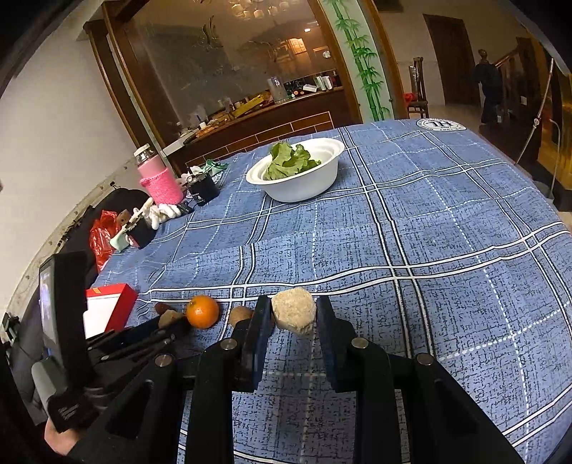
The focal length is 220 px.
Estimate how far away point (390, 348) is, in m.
0.129
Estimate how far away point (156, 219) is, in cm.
39.4
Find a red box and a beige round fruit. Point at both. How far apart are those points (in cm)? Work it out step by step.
Red box: at (120, 303), depth ≈ 24.3 cm
Beige round fruit: at (294, 315), depth ≈ 11.3 cm
Offset across the image ≈ 25.8 cm
Depth offset = 24.3 - 11.3 = 13.0 cm
Straight-line distance = sqrt(offset across the image^2 + depth offset^2) = sqrt(25.8^2 + 13.0^2) = 28.9 cm
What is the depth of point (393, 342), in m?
0.131
